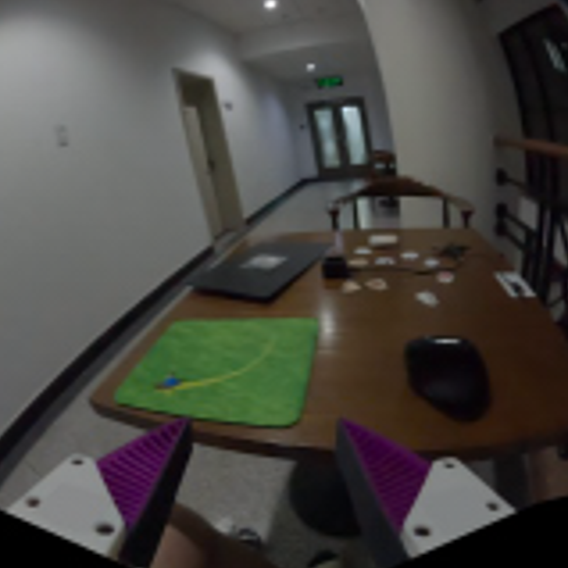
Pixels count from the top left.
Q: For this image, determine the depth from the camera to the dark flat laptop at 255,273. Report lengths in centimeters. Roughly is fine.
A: 66 cm
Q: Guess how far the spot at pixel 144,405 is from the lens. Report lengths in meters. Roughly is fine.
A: 0.35 m
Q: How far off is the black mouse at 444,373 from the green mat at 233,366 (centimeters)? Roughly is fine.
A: 26 cm
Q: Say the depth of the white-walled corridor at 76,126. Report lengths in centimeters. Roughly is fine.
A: 148 cm
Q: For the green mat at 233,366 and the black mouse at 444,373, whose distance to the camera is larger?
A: The green mat
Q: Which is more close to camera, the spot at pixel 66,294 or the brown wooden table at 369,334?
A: The brown wooden table at 369,334
